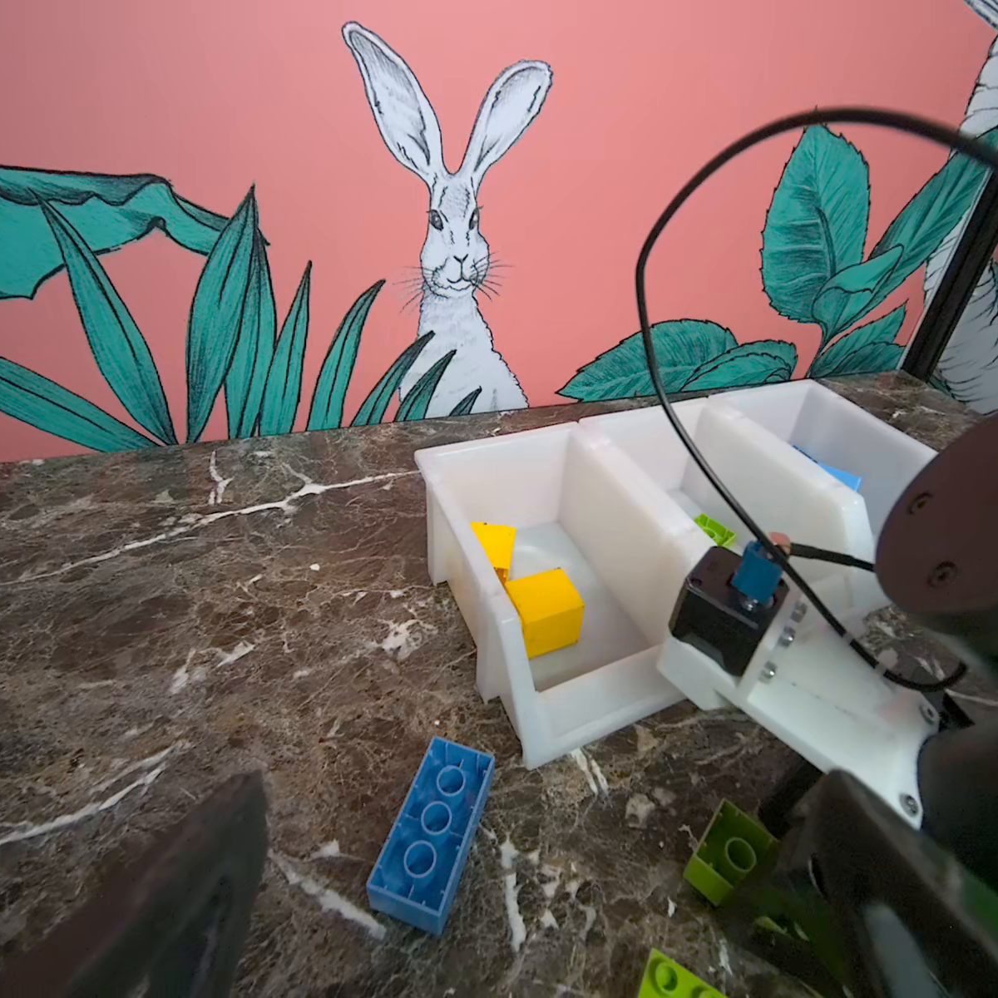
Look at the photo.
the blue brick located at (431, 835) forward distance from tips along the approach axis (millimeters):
88
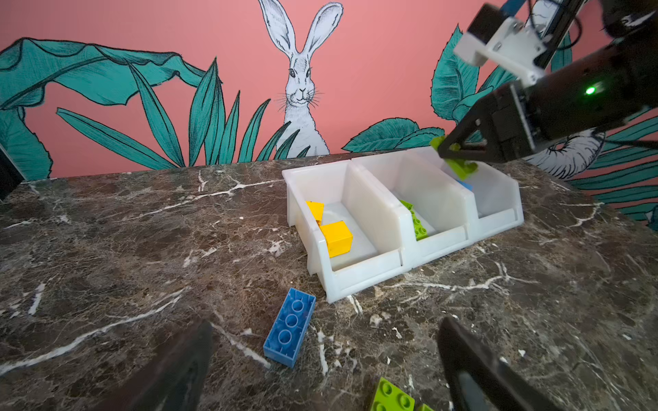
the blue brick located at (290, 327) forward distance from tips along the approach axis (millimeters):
94
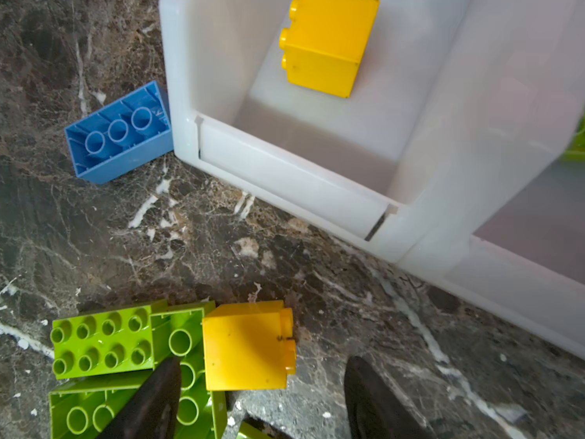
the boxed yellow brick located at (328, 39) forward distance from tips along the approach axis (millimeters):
89
